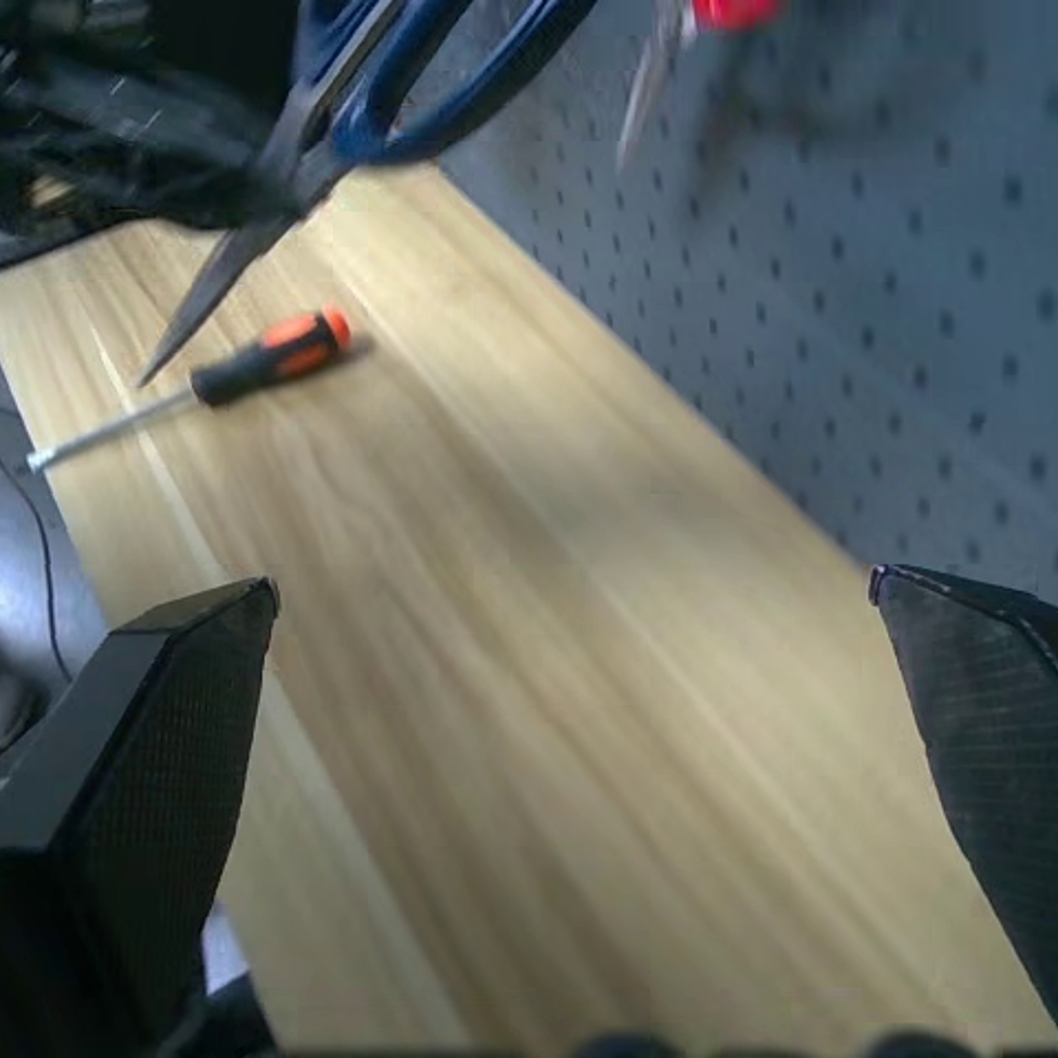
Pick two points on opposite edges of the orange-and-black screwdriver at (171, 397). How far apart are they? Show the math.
Physical span ~ 17.9 cm
Endpoints: (30, 454), (349, 327)
Span in the image = sqrt((349 - 30)**2 + (454 - 327)**2) = 343 px
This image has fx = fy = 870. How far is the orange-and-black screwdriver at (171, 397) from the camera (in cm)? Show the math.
Distance from the camera = focal length * physical span / span in the image = 870 * 17.9 / 343 = 45.4 cm
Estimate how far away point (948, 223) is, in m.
0.27
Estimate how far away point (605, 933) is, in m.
0.29
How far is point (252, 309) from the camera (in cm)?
50.7
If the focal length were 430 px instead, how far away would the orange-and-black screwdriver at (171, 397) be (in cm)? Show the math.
Distance from the camera = focal length * physical span / span in the image = 430 * 17.9 / 343 = 22.4 cm
